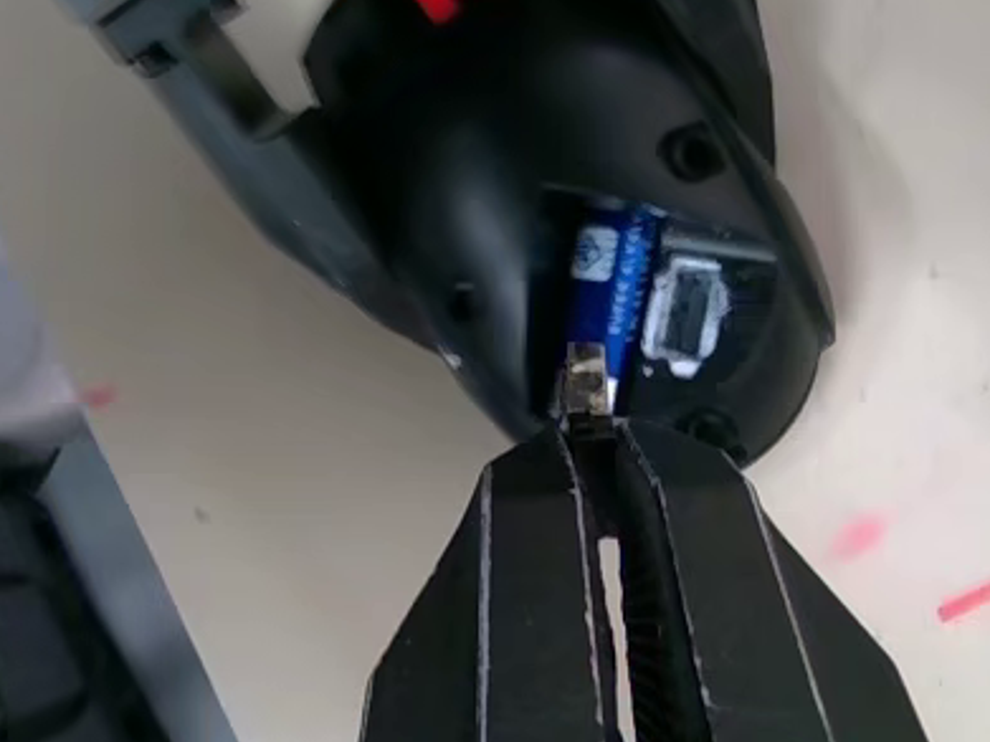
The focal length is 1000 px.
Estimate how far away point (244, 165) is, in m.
0.150
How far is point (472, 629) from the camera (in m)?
0.068
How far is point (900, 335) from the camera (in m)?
0.164
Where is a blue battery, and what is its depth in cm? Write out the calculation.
Location: (614, 249)
Edges: (572, 297), (641, 312)
Span in pixels = sqrt((641 - 572)^2 + (312 - 297)^2) = 71 px
True span ≈ 1.1 cm
Depth = focal length * true span / span in pixels = 1000 * 1.1 / 71 = 15.5 cm
